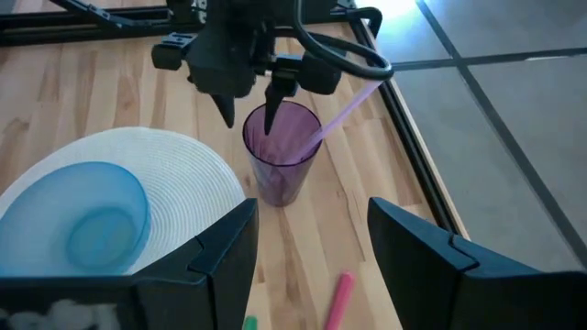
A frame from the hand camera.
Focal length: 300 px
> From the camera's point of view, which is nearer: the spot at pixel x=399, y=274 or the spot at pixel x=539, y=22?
spot at pixel x=399, y=274
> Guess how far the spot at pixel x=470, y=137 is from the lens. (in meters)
1.6
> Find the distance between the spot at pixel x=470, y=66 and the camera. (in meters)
1.9
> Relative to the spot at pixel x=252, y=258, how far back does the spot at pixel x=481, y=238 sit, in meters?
1.3
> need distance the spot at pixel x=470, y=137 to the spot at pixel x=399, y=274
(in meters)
1.8
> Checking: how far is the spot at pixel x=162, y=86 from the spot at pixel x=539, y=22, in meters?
2.8
